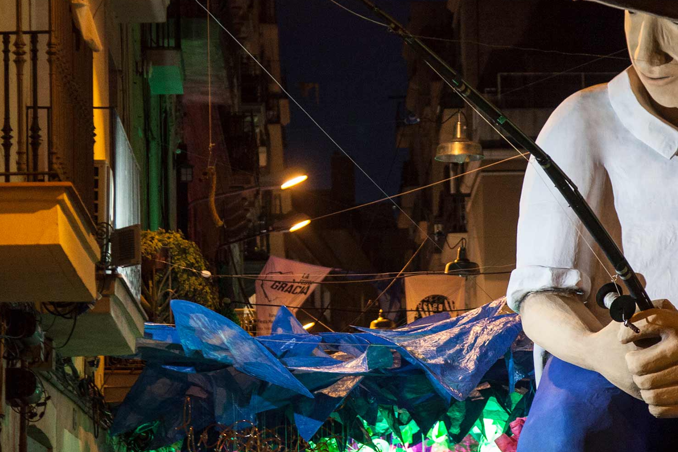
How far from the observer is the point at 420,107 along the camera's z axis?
155 ft

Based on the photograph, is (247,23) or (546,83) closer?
(546,83)

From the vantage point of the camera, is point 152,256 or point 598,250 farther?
point 152,256

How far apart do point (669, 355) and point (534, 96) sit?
84.7 feet

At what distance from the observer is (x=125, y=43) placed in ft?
66.4

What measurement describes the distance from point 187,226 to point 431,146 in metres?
16.7

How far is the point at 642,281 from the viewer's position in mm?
5898

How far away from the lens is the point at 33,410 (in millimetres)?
13398

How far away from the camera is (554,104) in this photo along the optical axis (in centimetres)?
3104

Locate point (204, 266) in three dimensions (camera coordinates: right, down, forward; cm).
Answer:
(-138, 42, 1931)

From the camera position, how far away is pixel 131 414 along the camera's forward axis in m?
11.2

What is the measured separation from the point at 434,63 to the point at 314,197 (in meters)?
55.2

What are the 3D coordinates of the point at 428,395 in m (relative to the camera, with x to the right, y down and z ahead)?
(0.53, 1.01, 11.08)

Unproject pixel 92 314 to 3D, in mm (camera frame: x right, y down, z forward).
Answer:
(-1680, 601, 12779)

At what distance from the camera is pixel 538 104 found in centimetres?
3076

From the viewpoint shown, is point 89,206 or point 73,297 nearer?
point 73,297

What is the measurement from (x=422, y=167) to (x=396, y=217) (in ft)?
51.9

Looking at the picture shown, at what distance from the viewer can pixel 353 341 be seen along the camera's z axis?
414 inches

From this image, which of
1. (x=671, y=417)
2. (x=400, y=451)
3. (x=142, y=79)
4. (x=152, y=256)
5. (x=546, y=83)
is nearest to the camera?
(x=671, y=417)

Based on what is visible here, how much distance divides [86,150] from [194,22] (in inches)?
493

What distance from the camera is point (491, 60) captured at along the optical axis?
112 feet

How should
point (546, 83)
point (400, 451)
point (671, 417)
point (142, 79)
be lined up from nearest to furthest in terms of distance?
point (671, 417)
point (400, 451)
point (142, 79)
point (546, 83)

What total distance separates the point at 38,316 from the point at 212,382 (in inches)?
86.6
